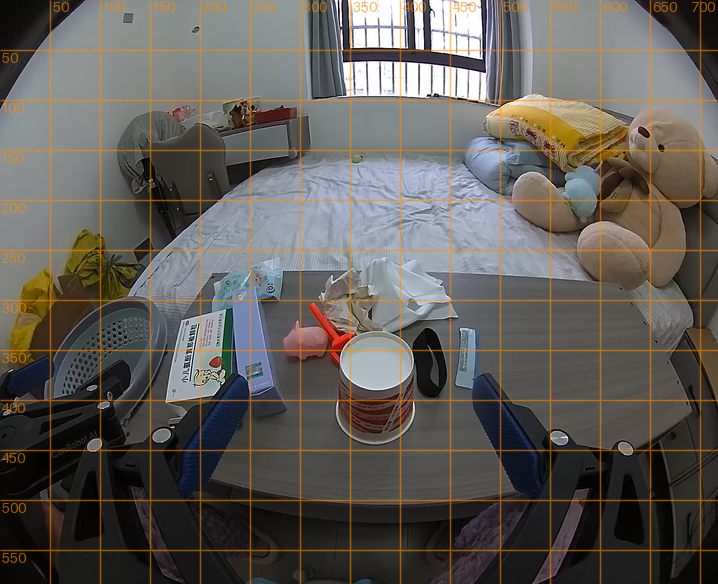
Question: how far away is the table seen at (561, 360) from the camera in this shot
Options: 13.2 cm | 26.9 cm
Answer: 26.9 cm

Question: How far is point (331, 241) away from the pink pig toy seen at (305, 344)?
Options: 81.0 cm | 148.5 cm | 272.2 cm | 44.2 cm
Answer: 44.2 cm

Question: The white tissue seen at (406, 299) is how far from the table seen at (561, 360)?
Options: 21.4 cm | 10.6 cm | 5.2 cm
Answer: 21.4 cm

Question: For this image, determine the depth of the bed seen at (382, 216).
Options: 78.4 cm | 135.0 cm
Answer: 78.4 cm

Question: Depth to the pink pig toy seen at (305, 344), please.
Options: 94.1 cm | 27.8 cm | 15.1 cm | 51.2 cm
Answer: 27.8 cm

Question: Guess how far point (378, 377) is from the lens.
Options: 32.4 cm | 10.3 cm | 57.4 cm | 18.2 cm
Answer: 18.2 cm

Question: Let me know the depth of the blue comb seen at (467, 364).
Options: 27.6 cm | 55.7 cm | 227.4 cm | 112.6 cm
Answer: 27.6 cm

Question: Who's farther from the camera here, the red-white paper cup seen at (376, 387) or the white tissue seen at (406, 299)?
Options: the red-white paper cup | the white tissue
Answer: the white tissue

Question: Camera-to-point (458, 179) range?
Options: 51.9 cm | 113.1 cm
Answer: 113.1 cm

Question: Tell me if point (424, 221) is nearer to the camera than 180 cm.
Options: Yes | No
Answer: Yes

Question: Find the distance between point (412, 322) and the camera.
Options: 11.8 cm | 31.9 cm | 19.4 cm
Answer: 31.9 cm

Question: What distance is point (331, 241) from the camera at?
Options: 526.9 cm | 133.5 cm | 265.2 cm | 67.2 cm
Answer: 67.2 cm

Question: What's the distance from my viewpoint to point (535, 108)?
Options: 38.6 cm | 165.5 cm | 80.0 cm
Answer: 80.0 cm

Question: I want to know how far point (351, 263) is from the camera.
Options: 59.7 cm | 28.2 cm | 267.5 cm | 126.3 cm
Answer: 59.7 cm

